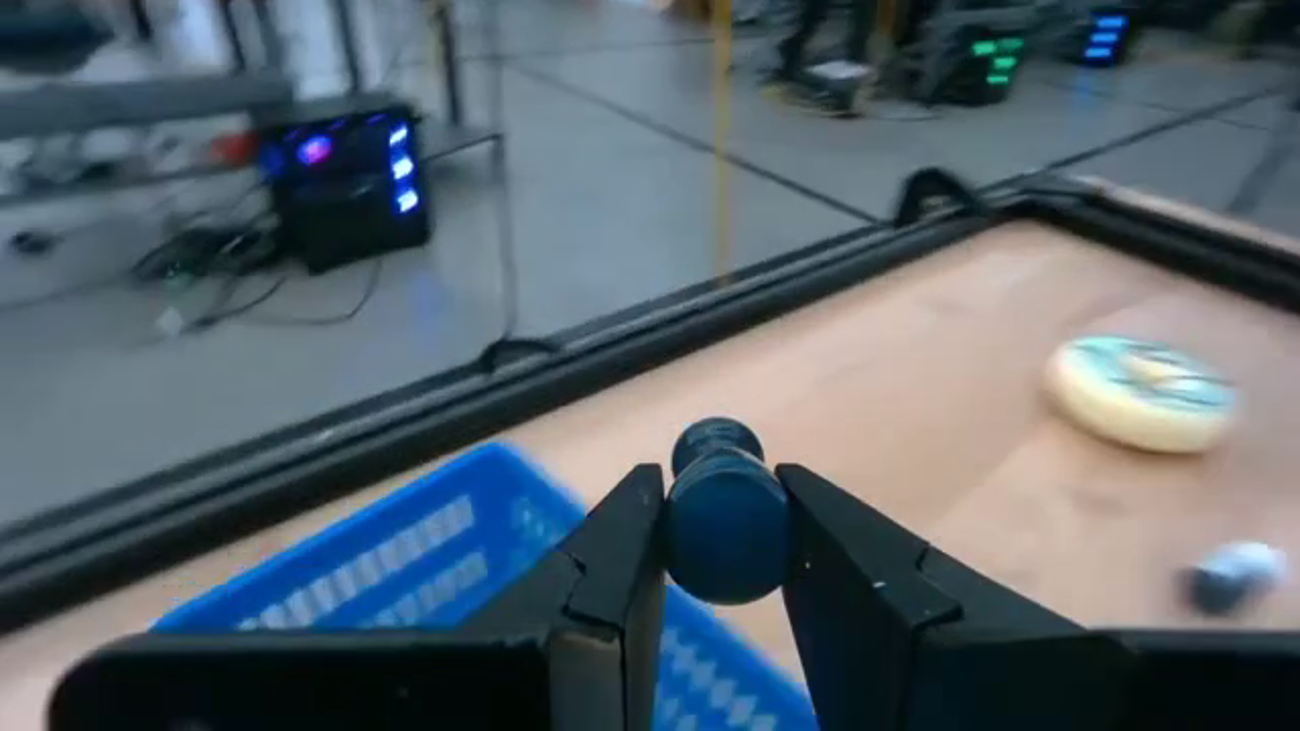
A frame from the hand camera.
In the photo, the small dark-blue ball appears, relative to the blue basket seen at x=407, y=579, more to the right.
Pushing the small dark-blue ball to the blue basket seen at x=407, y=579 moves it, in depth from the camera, farther
